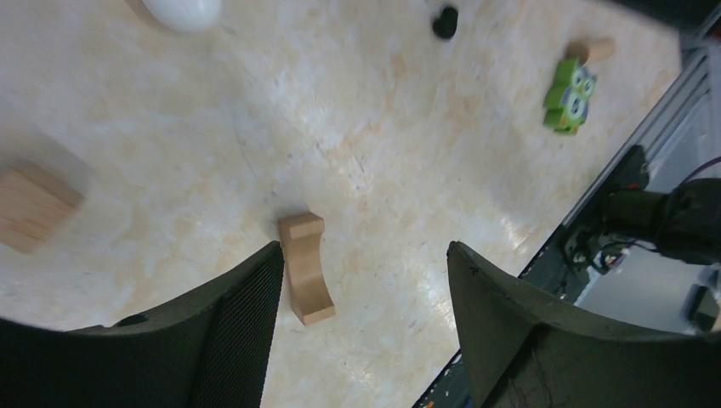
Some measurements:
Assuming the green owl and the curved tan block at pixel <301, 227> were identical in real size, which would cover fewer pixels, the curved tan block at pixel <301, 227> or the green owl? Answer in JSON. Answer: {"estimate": "the green owl"}
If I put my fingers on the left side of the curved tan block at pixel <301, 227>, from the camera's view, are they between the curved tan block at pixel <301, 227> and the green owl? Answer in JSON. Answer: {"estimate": "no"}
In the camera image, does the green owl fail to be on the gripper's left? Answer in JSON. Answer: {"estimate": "yes"}
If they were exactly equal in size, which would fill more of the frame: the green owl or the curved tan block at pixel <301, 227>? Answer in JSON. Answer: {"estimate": "the curved tan block"}
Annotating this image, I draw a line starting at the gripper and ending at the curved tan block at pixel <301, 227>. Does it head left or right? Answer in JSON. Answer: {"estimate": "left"}
